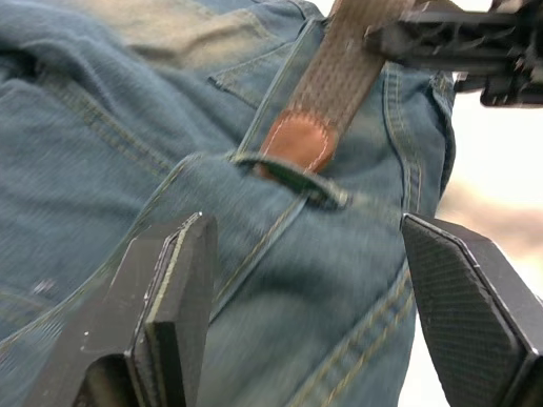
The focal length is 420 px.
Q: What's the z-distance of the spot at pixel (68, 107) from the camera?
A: Depth: 21.3 centimeters.
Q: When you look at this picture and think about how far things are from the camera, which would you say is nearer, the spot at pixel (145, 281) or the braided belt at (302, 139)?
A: The spot at pixel (145, 281) is the nearer one.
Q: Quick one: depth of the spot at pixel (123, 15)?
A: Around 31.3 centimeters.
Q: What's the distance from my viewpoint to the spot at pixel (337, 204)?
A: I'd say 20.1 centimeters.
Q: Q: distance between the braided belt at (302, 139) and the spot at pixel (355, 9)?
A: ~7.4 centimeters
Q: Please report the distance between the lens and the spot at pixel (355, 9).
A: Roughly 21.5 centimeters.
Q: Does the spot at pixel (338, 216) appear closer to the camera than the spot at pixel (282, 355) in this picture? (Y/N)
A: N
